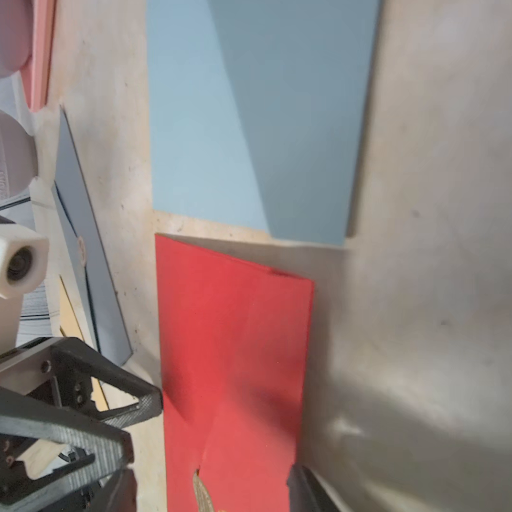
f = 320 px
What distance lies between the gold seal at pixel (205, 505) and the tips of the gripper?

Close to 2.9 inches.

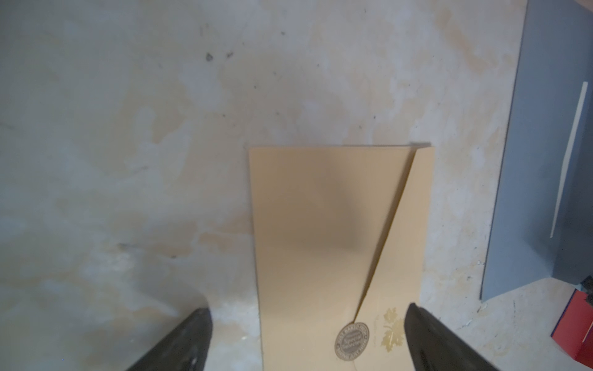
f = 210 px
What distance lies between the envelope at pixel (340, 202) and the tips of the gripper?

Close to 2.1 inches.

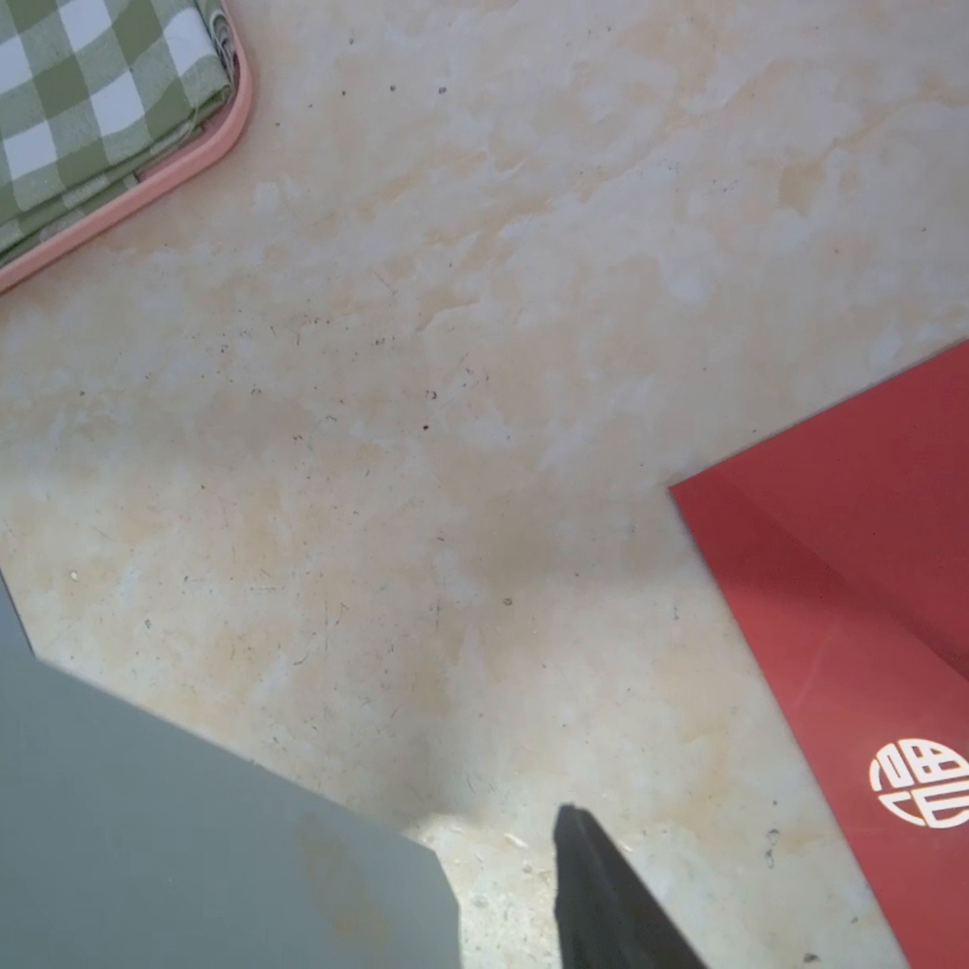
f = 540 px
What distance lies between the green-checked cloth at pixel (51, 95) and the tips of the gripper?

Close to 13.4 inches.

